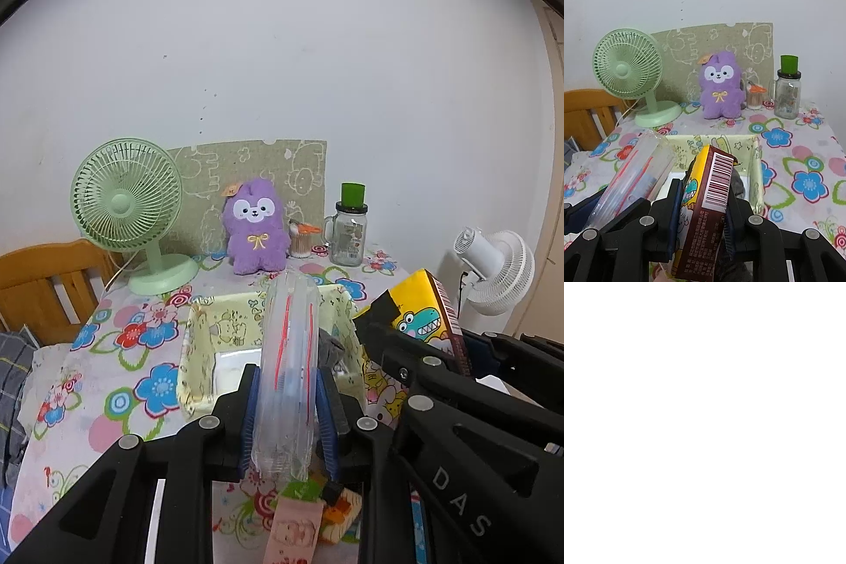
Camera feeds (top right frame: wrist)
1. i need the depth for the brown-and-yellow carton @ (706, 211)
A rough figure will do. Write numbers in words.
eight centimetres
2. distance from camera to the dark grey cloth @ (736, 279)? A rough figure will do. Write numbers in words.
eighteen centimetres
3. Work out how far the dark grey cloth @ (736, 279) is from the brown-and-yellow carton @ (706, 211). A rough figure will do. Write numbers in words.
seventeen centimetres
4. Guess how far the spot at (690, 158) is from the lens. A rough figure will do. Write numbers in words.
thirty-six centimetres
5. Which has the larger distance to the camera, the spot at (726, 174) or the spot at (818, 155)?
the spot at (818, 155)
